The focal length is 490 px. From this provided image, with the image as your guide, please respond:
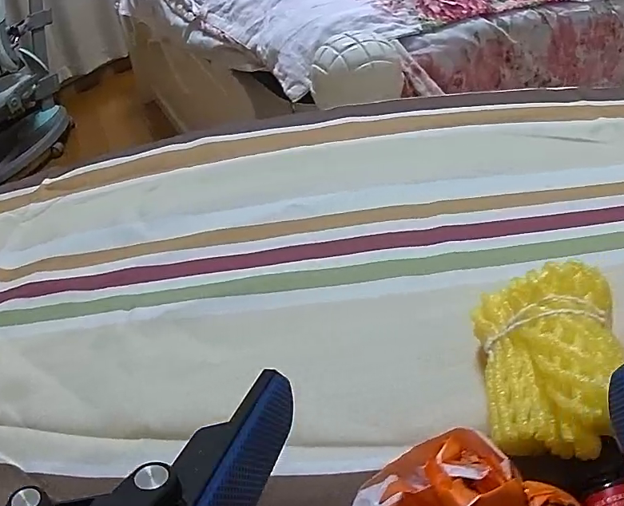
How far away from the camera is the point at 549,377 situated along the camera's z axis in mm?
132

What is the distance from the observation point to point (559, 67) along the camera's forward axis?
633mm

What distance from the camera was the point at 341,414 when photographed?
0.601 ft

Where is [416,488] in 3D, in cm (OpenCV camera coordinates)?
(2.6, 6.6, 12.3)

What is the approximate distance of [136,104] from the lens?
7.002ft

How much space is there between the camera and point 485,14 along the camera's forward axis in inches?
21.20

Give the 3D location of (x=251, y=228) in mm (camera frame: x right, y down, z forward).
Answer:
(-35, -13, 275)

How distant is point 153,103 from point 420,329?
2155 mm

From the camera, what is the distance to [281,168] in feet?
1.02

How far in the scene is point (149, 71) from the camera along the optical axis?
5.947ft

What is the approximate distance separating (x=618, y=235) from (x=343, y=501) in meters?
0.19

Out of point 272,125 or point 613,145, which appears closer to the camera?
point 613,145

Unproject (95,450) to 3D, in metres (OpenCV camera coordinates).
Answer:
(-0.102, 0.085, 0.191)

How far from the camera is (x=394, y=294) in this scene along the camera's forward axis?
0.725ft

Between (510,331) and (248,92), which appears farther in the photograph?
(248,92)

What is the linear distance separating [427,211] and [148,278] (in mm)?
158

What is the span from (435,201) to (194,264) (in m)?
0.14

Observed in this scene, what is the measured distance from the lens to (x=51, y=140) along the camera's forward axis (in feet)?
6.11

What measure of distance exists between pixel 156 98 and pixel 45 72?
1.833 ft

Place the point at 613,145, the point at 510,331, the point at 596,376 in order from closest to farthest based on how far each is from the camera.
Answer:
the point at 596,376 < the point at 510,331 < the point at 613,145

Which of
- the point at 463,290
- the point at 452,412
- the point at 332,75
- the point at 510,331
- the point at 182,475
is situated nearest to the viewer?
the point at 182,475

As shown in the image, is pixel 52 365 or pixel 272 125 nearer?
pixel 52 365

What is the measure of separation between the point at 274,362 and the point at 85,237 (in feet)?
0.58
